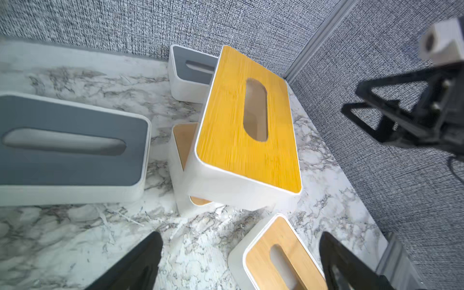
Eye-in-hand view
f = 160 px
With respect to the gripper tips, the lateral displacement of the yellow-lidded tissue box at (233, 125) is 4 mm to the left.
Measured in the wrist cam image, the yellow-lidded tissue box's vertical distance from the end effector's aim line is 29 mm up.
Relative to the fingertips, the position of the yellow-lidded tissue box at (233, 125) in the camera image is higher.
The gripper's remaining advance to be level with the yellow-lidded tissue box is 105 mm.
